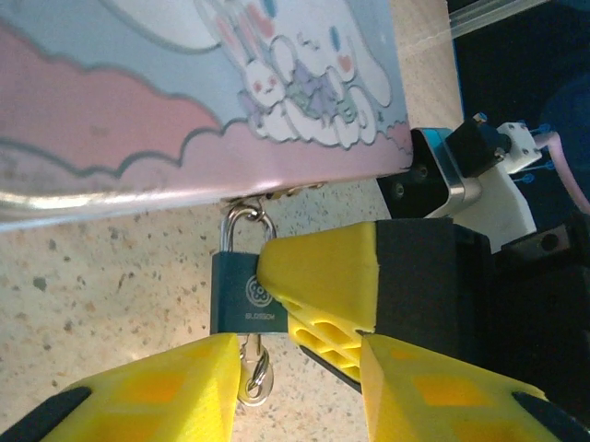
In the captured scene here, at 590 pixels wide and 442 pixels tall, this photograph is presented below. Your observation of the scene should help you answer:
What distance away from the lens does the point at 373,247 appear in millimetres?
112

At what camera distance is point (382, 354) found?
77mm

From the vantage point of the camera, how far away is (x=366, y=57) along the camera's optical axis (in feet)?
0.474

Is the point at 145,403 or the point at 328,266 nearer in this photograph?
the point at 145,403

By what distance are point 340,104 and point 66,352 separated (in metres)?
0.118

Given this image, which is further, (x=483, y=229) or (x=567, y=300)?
(x=483, y=229)

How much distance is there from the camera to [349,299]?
0.108 meters

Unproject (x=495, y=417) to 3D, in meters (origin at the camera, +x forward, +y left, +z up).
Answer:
(0.057, -0.032, -0.031)

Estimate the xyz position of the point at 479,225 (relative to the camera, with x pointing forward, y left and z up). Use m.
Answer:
(0.176, -0.092, -0.002)

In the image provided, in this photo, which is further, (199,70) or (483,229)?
(483,229)

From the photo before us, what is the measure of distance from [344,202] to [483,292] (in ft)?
0.463

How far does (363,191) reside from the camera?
29.7cm

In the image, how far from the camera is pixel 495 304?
13.6 centimetres

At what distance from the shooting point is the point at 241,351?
0.364 feet

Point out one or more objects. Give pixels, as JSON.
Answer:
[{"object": "small metal hasp", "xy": [281, 192]}]

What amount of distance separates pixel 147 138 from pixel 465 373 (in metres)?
0.073

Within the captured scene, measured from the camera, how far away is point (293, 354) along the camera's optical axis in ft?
0.653

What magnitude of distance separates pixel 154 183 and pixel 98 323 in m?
0.082
